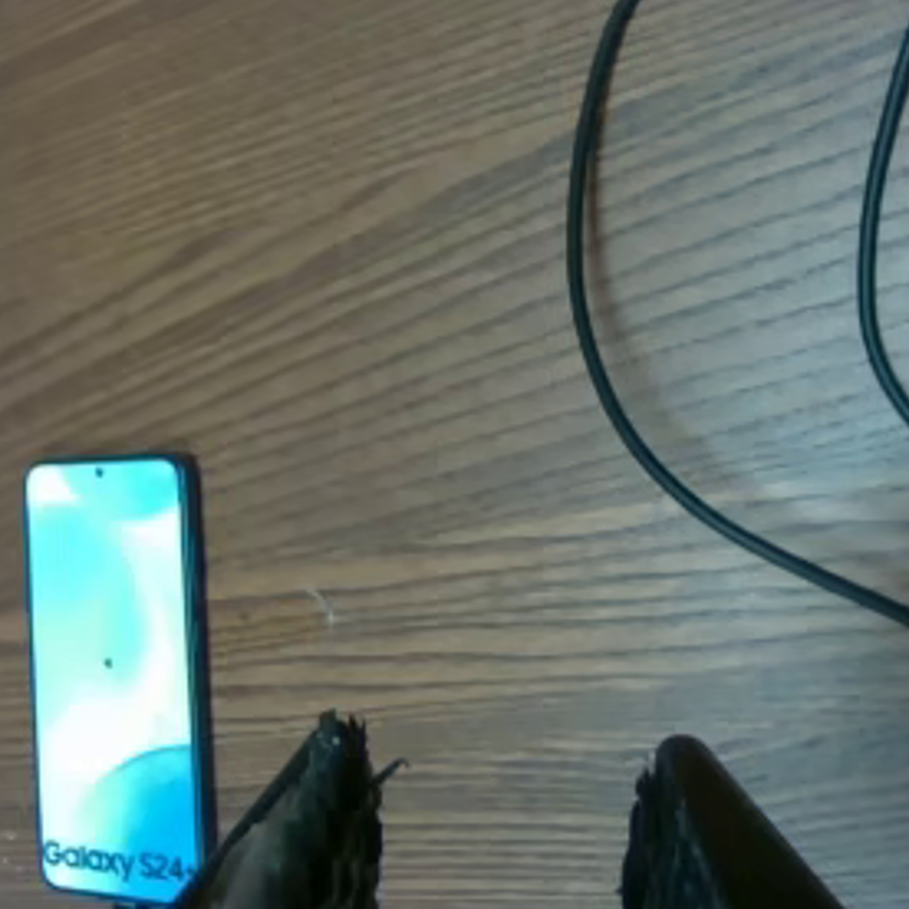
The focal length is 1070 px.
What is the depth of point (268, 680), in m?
0.36
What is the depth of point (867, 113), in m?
0.30
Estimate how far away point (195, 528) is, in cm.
37.4
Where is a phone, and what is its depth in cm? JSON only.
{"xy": [123, 732], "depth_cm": 37.6}
